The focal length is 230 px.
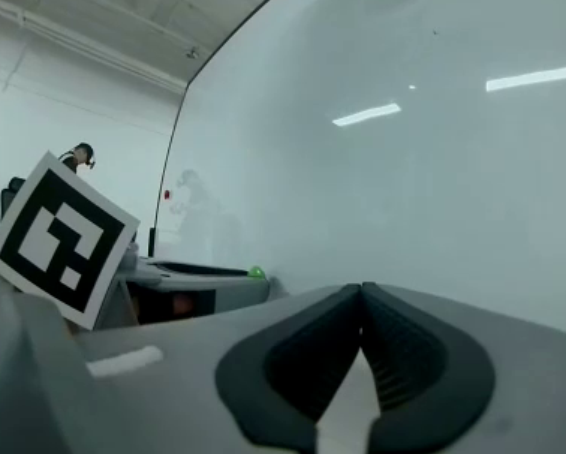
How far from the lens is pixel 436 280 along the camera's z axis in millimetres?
110

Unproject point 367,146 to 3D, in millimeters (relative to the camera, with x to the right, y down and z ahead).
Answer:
(59, -58, 148)

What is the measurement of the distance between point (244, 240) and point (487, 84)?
27.6 centimetres

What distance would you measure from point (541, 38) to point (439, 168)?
0.11m

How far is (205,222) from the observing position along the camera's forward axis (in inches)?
15.53

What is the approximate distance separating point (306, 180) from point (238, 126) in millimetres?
190

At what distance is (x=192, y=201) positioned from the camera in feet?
1.54

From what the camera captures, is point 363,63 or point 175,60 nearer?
point 363,63

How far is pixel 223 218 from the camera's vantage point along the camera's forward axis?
33.4 cm

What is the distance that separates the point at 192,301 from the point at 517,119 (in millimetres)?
229

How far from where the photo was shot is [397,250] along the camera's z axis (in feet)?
0.43

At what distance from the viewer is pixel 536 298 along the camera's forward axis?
67mm

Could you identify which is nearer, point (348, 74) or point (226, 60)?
point (348, 74)

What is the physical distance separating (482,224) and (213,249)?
13.42 inches

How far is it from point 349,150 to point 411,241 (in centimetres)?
8.4

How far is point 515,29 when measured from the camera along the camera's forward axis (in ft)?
0.17

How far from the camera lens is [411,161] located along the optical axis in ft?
0.40

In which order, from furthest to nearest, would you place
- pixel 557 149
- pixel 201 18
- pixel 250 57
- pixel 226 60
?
pixel 201 18
pixel 226 60
pixel 250 57
pixel 557 149

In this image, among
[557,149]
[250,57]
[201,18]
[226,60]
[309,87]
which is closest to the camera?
[557,149]

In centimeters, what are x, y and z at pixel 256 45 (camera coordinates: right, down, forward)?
(-6.9, -31.2, 33.5)

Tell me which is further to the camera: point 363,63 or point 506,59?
point 363,63

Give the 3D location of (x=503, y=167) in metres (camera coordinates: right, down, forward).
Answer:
(0.111, -0.026, 0.077)

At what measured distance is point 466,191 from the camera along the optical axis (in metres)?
0.10
